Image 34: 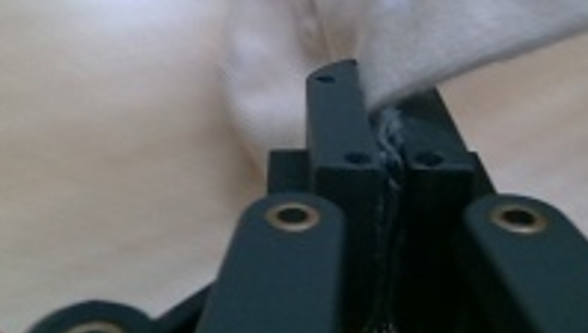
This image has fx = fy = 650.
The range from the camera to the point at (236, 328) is 6 centimetres.
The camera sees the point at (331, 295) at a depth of 6 centimetres.
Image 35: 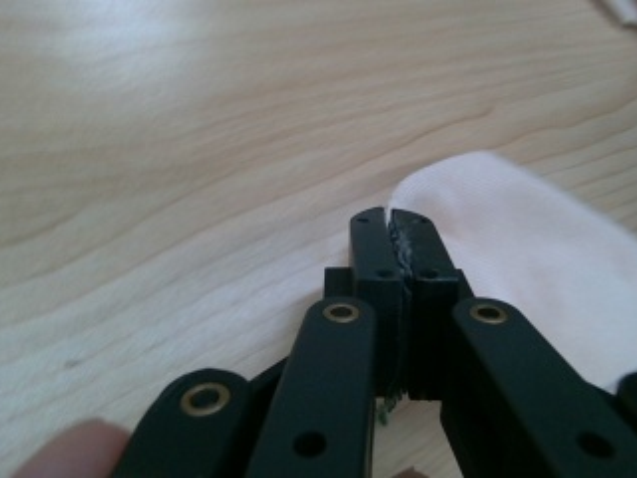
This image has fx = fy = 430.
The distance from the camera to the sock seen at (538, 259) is 14 centimetres.
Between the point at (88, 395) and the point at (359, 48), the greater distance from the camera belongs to the point at (359, 48).
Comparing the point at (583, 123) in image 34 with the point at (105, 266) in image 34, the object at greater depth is the point at (583, 123) in image 34.
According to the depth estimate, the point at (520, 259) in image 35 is 14 centimetres from the camera.
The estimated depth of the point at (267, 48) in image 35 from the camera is 15 centimetres.
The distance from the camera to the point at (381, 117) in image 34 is 10 centimetres.
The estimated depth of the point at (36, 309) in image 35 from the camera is 10 centimetres.
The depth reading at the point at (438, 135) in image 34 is 9 centimetres.
